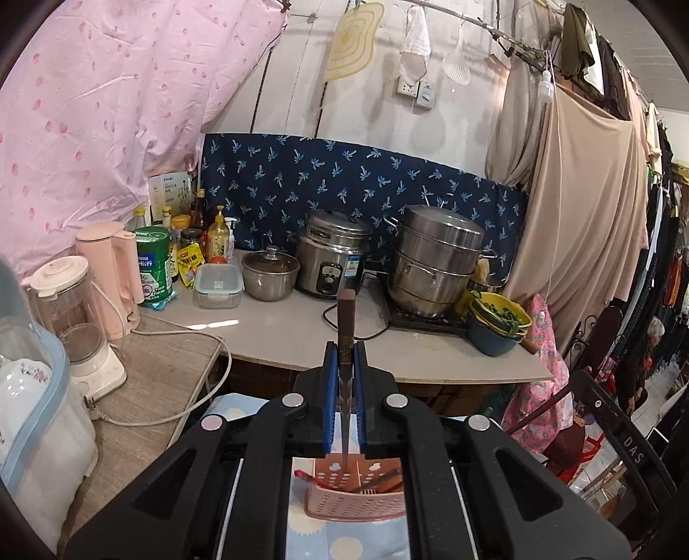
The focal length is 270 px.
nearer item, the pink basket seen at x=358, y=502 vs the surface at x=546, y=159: The pink basket seen at x=358, y=502
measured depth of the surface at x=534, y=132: 81.5 centimetres
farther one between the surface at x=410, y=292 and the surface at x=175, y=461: The surface at x=410, y=292
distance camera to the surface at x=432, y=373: 64.1 centimetres
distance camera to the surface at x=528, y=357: 77.3 centimetres
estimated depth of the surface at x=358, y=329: 76.5 centimetres
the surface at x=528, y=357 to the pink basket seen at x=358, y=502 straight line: 83.7 centimetres
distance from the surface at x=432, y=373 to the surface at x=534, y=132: 110.3 centimetres
